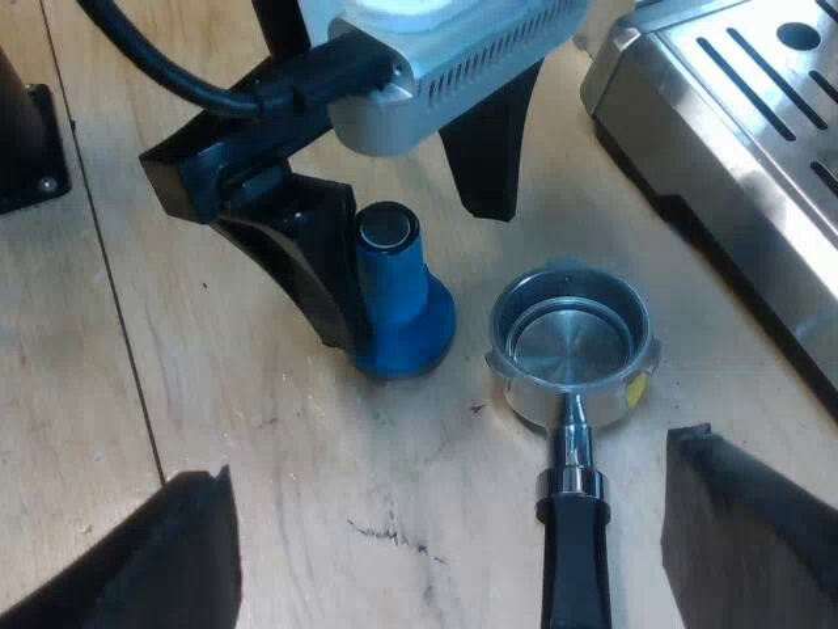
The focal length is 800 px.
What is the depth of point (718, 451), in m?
0.10
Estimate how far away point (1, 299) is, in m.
0.36
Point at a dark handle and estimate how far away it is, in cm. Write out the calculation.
Location: (578, 599)
Edges: (545, 561), (607, 561)
Size in the image = 607 - 545 = 62 px
Physical size: about 2.0 cm
Depth = focal length * physical size / size in the image = 800 * 2.0 / 62 = 25.8 cm
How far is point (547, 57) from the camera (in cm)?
43.0
